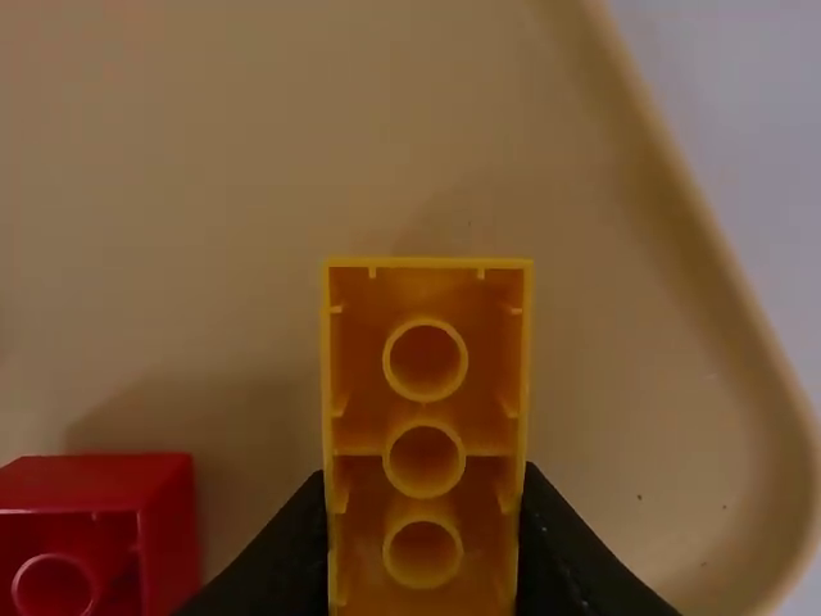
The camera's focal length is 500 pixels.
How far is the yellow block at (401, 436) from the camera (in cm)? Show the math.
True size ≈ 3.2 cm
Edge pixels: (323, 436), (525, 436)
Size in pixels = 525 - 323 = 202 px
Depth = focal length · true size / size in pixels = 500 · 3.2 / 202 = 7.9 cm
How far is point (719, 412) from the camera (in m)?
0.105
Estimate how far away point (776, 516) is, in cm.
10.8
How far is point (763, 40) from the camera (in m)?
0.098
